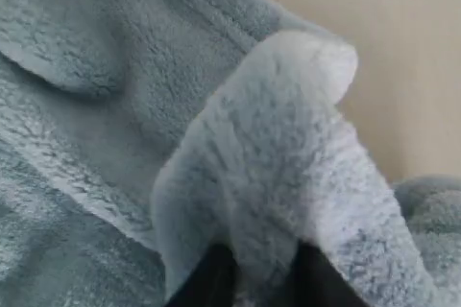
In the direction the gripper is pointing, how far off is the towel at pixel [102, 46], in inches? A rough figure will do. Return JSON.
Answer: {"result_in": 4}
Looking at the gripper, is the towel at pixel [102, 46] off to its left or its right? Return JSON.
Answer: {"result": "left"}
